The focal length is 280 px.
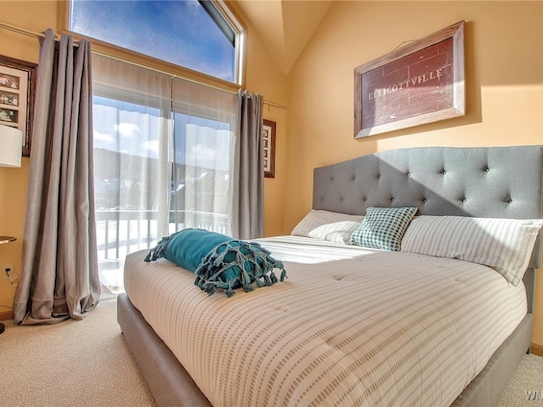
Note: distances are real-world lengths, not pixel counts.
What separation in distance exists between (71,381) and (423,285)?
1679 millimetres

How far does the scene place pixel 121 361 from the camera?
62.2 inches

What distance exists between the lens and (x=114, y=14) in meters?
2.57

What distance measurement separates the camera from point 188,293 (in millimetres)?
1030

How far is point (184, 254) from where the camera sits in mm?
1303

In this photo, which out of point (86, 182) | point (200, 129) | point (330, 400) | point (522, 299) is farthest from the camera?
point (200, 129)

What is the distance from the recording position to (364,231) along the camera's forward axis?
216 cm

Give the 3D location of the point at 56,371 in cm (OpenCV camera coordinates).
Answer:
(-111, 86, 148)

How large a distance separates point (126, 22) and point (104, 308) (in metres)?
2.54

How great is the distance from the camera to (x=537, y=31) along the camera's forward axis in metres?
1.75

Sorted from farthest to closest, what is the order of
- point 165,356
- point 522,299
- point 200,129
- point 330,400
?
point 200,129 > point 522,299 > point 165,356 > point 330,400

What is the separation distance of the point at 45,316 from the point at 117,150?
136cm

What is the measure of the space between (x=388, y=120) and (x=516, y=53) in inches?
36.4

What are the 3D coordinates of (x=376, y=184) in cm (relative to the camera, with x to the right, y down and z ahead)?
(94, -17, 254)

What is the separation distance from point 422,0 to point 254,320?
281 centimetres

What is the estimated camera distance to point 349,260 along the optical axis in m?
1.55

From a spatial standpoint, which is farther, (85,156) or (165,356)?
(85,156)

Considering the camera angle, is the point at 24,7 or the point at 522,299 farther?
the point at 24,7

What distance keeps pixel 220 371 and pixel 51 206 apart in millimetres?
2016

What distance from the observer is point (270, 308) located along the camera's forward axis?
2.69 feet

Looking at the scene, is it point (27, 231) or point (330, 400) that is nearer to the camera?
point (330, 400)

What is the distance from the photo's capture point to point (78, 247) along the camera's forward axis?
2218 millimetres

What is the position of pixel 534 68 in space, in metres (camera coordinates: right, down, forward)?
(1.65, -0.85, 1.76)
